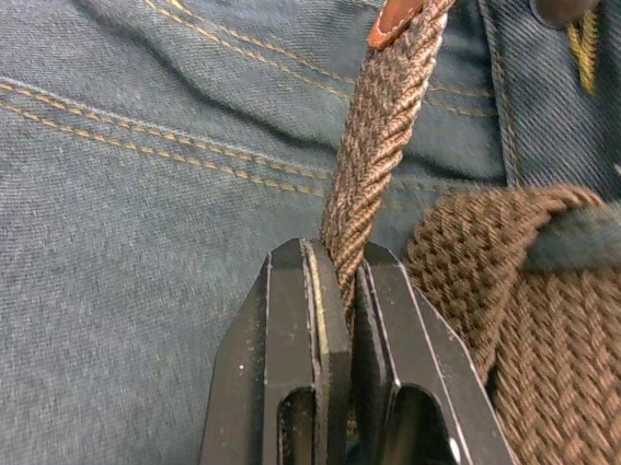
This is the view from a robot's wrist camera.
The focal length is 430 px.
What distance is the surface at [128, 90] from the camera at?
4.6 inches
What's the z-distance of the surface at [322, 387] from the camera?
2.4 inches
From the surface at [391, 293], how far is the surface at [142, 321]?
2.4 inches
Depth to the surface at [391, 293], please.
2.7 inches
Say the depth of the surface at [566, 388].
3.3 inches
